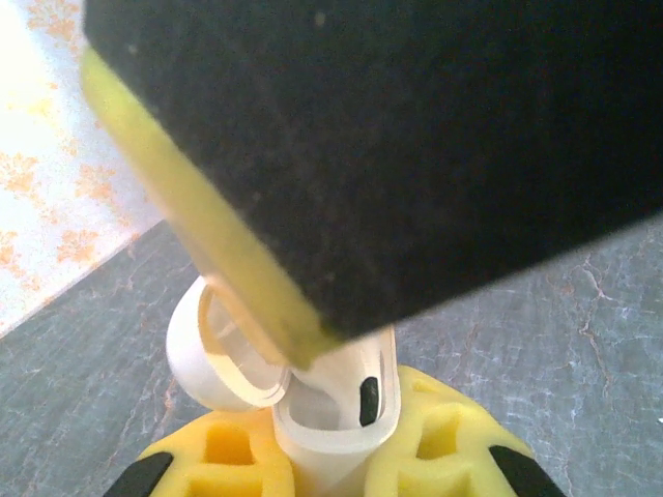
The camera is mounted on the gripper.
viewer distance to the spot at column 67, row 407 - 41.6 cm
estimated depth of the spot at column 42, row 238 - 53.1 cm
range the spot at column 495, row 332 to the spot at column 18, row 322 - 58.6 cm
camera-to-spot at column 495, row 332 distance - 36.9 cm
